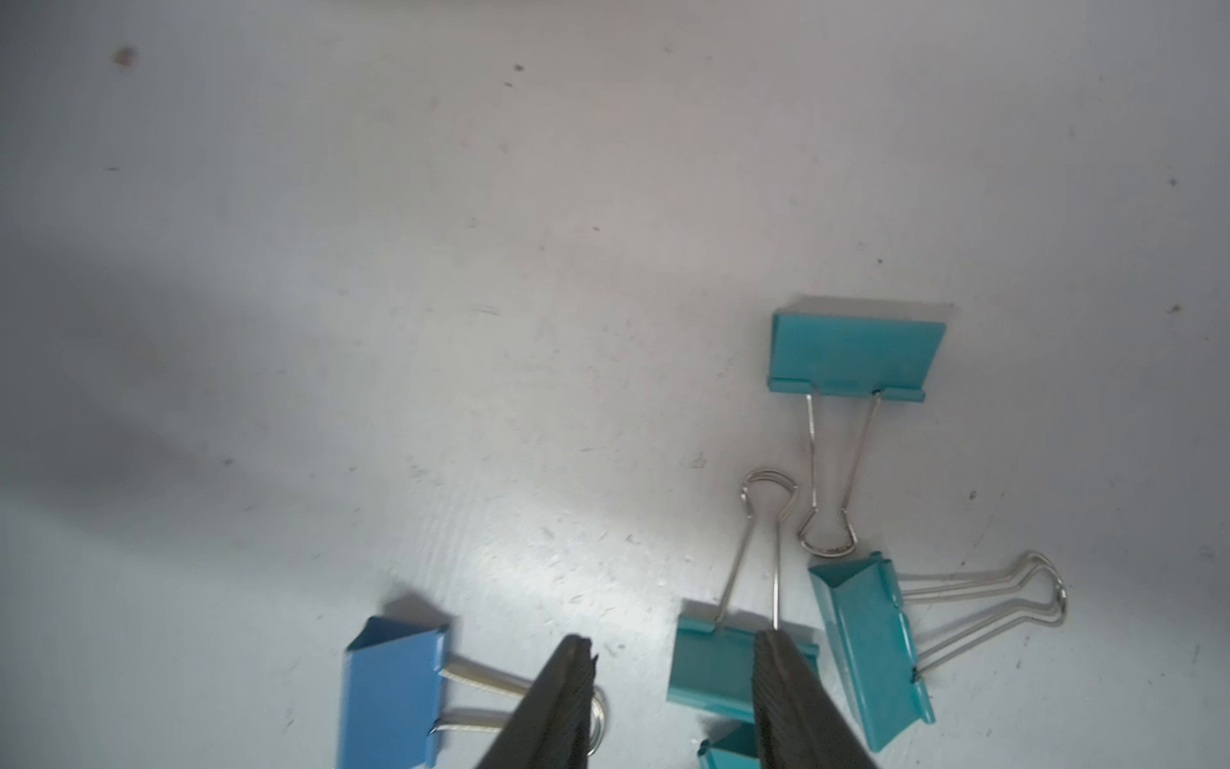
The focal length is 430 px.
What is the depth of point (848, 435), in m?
0.149
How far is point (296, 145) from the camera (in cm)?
17.0
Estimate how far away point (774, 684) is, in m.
0.074
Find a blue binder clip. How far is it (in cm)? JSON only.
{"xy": [856, 348], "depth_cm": 13.9}
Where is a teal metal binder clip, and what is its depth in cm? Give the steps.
Position in the image: (881, 663)
Endpoints: (836, 662), (1064, 586)
Apparent size = sqrt((1064 - 836)**2 + (662 - 586)**2) = 240 px
Real size ~ 7.9 cm
Depth = focal length * real size / apparent size = 430 * 7.9 / 240 = 14.2 cm
